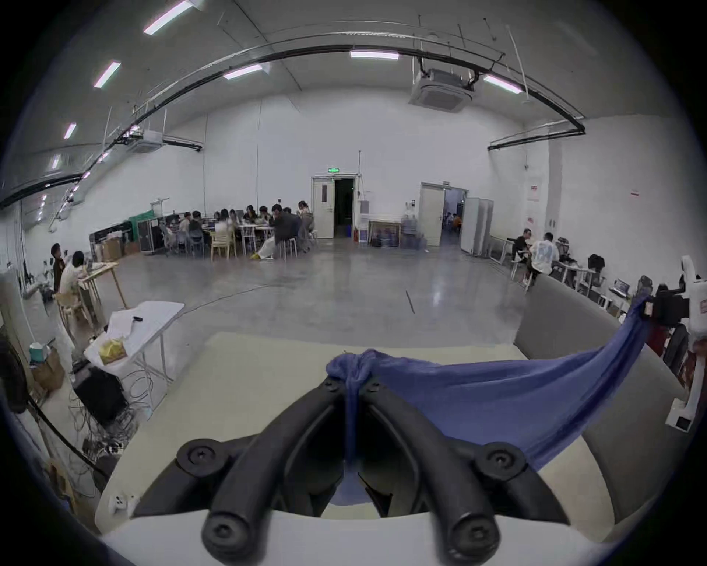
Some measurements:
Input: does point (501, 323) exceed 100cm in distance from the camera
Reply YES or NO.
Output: YES
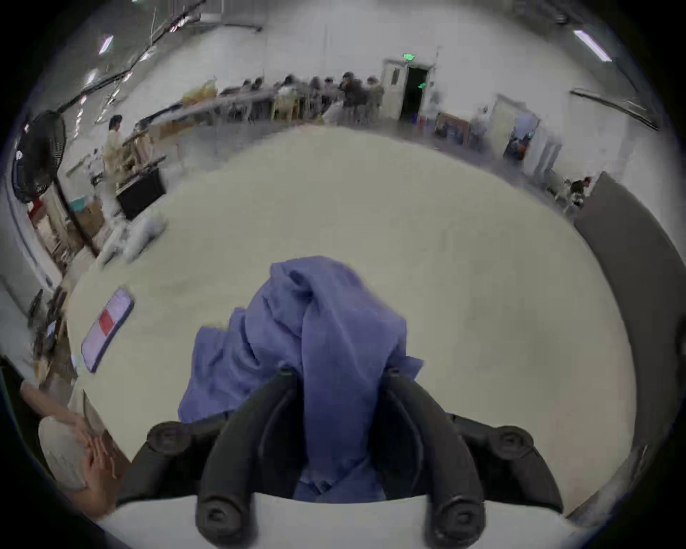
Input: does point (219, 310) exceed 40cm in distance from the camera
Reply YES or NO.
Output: NO
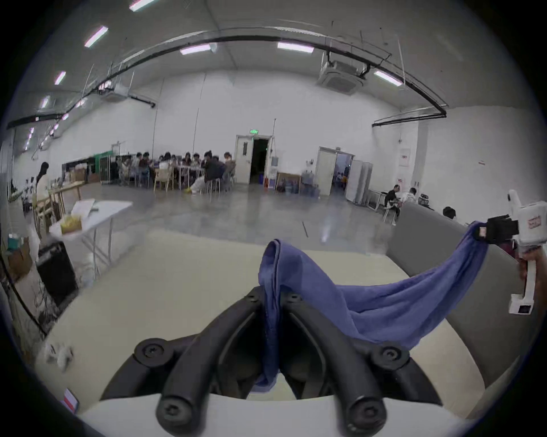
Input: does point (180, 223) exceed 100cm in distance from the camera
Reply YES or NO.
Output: YES
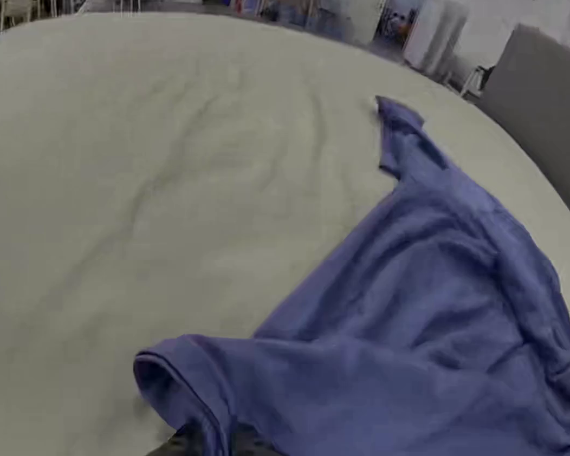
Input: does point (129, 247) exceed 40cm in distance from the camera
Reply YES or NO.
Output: NO
